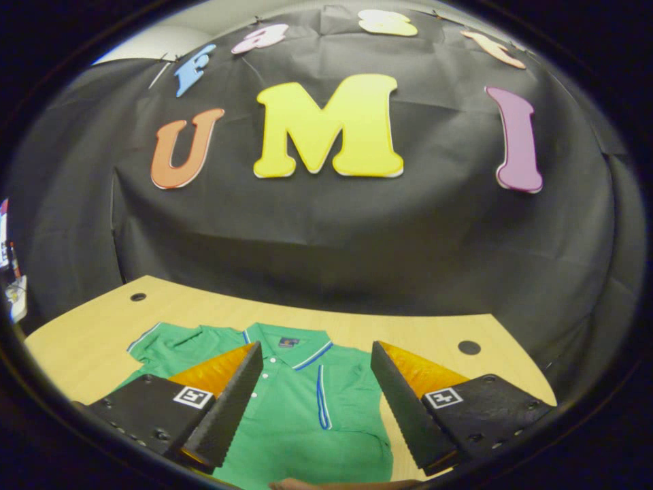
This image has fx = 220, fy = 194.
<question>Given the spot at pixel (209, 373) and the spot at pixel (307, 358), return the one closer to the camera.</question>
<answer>spot at pixel (209, 373)</answer>
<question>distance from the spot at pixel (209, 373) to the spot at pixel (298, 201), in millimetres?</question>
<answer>430</answer>
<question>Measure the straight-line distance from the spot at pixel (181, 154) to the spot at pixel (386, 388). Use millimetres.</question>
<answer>780</answer>
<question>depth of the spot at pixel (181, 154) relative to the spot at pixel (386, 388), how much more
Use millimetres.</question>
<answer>420</answer>
